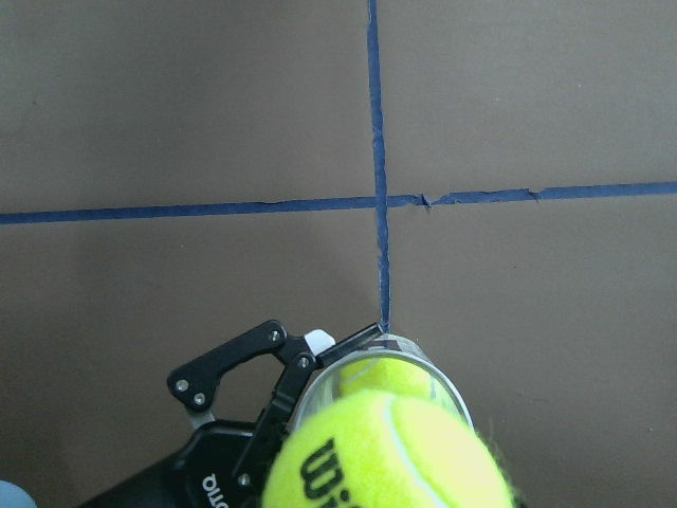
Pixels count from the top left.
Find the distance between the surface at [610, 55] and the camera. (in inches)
16.6
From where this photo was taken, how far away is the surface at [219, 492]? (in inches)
8.3
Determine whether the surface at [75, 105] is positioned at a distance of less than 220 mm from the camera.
No
